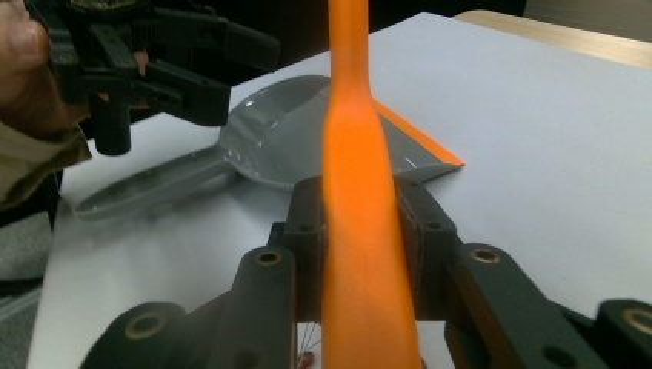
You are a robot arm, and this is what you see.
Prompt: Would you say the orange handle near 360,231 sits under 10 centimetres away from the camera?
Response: yes

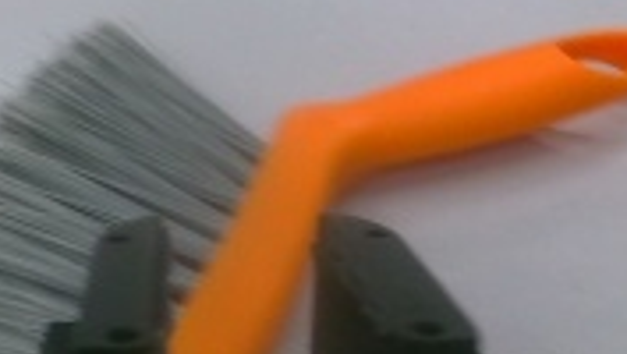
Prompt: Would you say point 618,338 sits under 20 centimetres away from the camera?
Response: yes

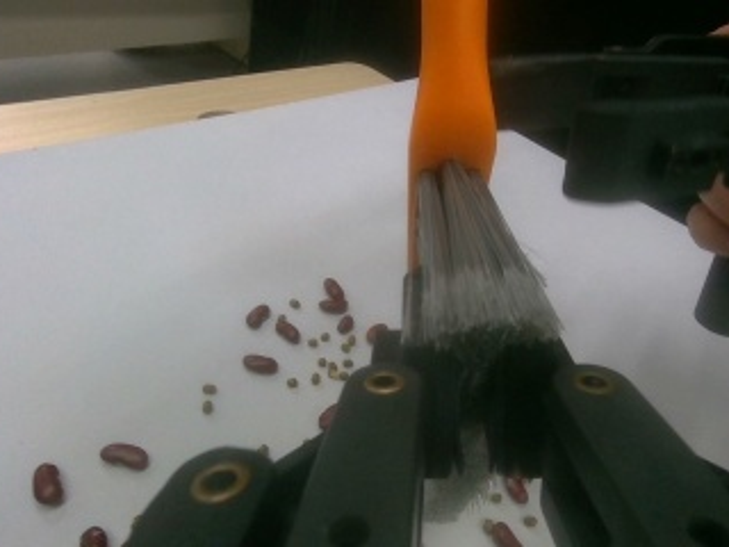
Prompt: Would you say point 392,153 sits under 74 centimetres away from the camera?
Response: yes

